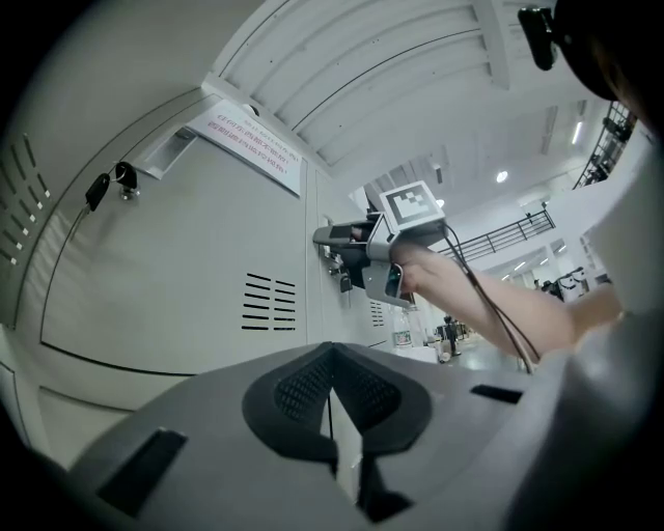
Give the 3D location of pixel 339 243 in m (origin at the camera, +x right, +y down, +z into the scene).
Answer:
(0.013, -0.034, 0.231)

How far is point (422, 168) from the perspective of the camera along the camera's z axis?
3706 mm

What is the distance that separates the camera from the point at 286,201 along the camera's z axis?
0.795 feet

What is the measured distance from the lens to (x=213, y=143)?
0.154 m

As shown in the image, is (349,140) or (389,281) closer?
(389,281)

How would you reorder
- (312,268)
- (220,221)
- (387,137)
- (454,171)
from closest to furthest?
1. (220,221)
2. (312,268)
3. (387,137)
4. (454,171)

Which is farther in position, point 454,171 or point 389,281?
point 454,171

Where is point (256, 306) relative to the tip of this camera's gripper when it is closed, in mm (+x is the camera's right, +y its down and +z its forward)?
(-86, -11, 44)

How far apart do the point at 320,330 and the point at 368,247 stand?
0.133 m

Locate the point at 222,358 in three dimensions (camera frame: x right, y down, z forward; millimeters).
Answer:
(-95, 81, 110)

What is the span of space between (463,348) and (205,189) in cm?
588.9

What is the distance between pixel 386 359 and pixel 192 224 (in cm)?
19.6

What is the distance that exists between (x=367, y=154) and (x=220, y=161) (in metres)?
1.338

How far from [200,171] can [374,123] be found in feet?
4.908

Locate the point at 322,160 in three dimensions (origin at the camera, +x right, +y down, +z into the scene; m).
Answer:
(-0.082, -1.001, 1.317)

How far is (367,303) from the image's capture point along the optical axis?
354 millimetres

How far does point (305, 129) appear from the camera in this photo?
3.501 feet

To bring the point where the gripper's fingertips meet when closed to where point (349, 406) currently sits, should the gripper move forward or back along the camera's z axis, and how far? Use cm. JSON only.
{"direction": "back", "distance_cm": 2.8}

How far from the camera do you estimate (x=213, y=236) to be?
136mm

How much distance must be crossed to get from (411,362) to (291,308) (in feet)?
0.488

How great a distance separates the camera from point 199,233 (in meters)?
0.126

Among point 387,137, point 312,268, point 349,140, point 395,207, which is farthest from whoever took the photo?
point 349,140

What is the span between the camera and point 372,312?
14.19 inches

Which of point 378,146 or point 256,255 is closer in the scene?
point 256,255

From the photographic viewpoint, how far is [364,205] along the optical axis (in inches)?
91.91

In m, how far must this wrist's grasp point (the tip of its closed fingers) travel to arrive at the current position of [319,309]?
0.118

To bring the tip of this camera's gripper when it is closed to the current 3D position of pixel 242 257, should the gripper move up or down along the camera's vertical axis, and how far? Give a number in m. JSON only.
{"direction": "up", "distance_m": 0.062}
